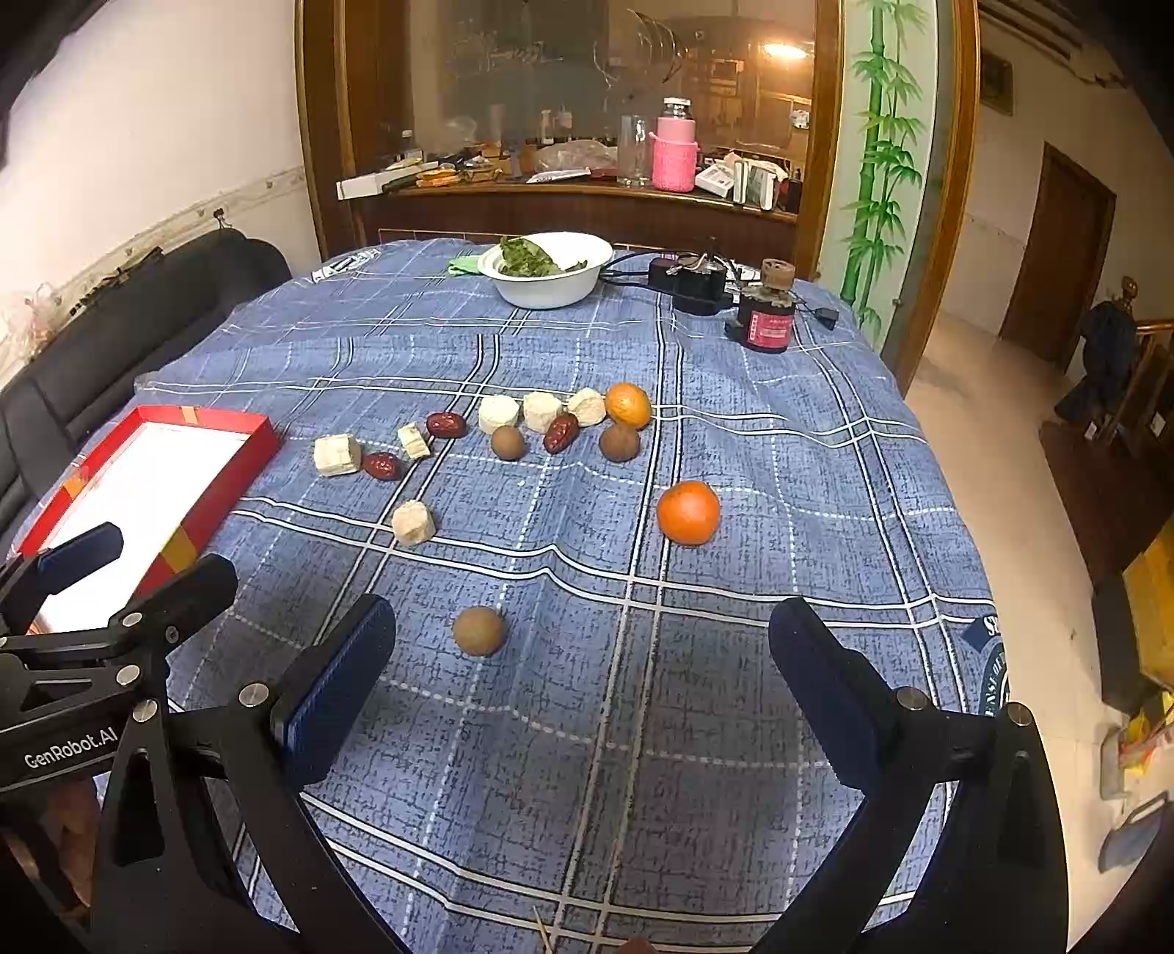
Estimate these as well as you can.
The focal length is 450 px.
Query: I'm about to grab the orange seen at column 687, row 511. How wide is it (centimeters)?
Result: Maybe 3.2 cm.
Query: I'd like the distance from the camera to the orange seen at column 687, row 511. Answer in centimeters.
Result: 22.3 cm from the camera.
